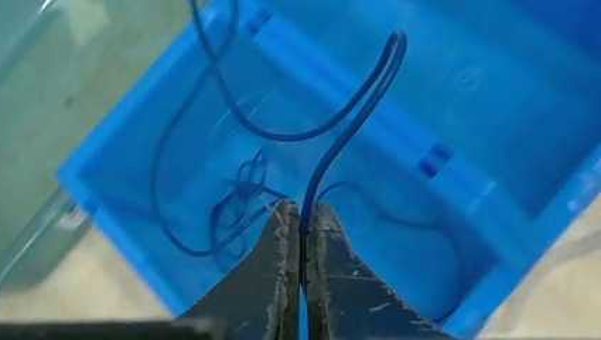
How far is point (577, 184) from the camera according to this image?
337 mm

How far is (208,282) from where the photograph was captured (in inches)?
15.44

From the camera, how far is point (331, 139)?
0.44 meters

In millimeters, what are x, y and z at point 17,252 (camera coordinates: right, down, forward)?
(-186, 54, 404)

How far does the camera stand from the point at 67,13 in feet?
1.82

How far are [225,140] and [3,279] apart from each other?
0.18 m

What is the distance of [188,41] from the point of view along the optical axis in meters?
0.37

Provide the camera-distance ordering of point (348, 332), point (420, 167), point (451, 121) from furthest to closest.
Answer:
point (451, 121), point (420, 167), point (348, 332)

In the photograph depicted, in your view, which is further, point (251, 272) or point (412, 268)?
point (412, 268)

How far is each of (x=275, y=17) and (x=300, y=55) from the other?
0.102ft

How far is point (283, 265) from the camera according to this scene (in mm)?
105

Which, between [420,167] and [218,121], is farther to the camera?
[218,121]

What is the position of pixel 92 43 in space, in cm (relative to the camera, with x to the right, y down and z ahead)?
(-18.5, -11.3, 53.8)

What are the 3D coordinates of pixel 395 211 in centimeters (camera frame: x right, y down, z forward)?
(6.4, 2.8, 41.8)

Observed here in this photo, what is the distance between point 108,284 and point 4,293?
9.1 cm

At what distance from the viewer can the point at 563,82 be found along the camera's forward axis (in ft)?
1.33

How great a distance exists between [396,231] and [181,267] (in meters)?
0.14

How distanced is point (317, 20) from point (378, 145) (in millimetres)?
162

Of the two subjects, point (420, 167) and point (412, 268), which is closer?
point (420, 167)

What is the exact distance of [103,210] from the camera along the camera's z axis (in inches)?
14.16

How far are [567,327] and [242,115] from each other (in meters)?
0.26

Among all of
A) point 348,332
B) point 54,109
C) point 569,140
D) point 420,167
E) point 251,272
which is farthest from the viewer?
point 54,109

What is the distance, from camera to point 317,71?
341 mm
